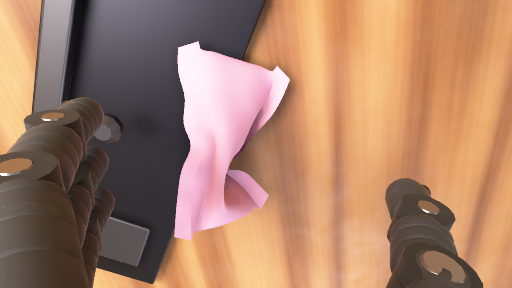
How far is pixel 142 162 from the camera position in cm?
22.4

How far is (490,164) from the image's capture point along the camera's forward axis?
0.748 feet

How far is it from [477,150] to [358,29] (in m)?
0.139

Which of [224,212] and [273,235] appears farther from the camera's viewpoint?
[273,235]

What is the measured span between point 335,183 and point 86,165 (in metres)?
0.186

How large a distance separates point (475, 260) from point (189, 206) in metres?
0.279

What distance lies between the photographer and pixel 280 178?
9.35 inches

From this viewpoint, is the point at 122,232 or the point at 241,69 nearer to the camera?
the point at 241,69

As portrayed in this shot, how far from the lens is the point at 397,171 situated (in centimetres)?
23.2

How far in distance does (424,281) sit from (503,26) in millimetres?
195

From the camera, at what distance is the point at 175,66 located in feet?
0.629

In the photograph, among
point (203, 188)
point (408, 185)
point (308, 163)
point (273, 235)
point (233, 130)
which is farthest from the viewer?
point (273, 235)

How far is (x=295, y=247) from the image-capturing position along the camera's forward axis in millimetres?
270

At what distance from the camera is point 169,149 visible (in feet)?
0.718

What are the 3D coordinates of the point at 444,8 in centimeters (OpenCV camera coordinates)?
(12.1, -8.7, 18.1)

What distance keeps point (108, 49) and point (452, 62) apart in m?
0.234

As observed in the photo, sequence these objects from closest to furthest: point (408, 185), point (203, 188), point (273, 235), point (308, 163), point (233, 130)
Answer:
point (408, 185)
point (233, 130)
point (203, 188)
point (308, 163)
point (273, 235)

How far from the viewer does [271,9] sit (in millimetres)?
183

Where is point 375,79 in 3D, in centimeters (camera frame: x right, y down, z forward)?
(8.5, -4.6, 20.1)

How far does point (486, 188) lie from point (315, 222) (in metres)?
0.146

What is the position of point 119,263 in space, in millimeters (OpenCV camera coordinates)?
(-132, 115, 272)

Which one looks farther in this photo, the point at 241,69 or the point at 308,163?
the point at 308,163

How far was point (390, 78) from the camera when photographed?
200 millimetres
